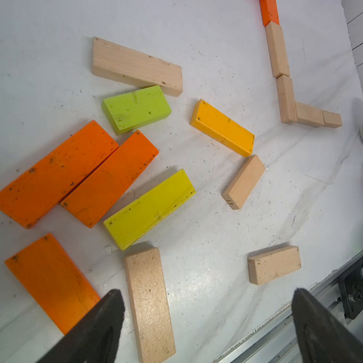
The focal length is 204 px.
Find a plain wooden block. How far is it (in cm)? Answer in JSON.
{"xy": [150, 301], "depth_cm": 17.9}
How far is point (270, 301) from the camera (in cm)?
27.2
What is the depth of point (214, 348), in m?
0.22
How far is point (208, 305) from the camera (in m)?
0.22
